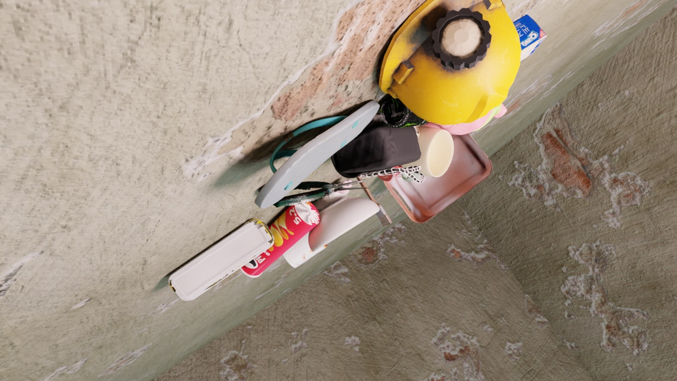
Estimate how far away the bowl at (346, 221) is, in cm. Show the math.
Opposite edges: (309, 244), (375, 202)
Actual size ≈ 17.4 cm
Size in pixels = √((375 - 309)² + (244 - 202)²) = 78 px
Focal length ≈ 490 px
Distance from the camera = focal length × actual size / size in pixels = 490 × 17.4 / 78 = 109.3 cm
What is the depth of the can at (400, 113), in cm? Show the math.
Opposite edges: (384, 95), (422, 125)
Actual size ≈ 8.2 cm
Size in pixels = √((422 - 384)² + (125 - 95)²) = 48 px
Distance from the camera = focal length × actual size / size in pixels = 490 × 8.2 / 48 = 83.7 cm
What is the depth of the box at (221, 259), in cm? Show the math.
Opposite edges: (174, 292), (268, 227)
Actual size ≈ 21.9 cm
Size in pixels = √((268 - 174)² + (292 - 227)²) = 114 px
Distance from the camera = focal length × actual size / size in pixels = 490 × 21.9 / 114 = 94.1 cm
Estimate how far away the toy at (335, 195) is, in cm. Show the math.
Opposite edges: (319, 211), (350, 180)
Actual size ≈ 10.1 cm
Size in pixels = √((350 - 319)² + (211 - 180)²) = 44 px
Distance from the camera = focal length × actual size / size in pixels = 490 × 10.1 / 44 = 112.5 cm
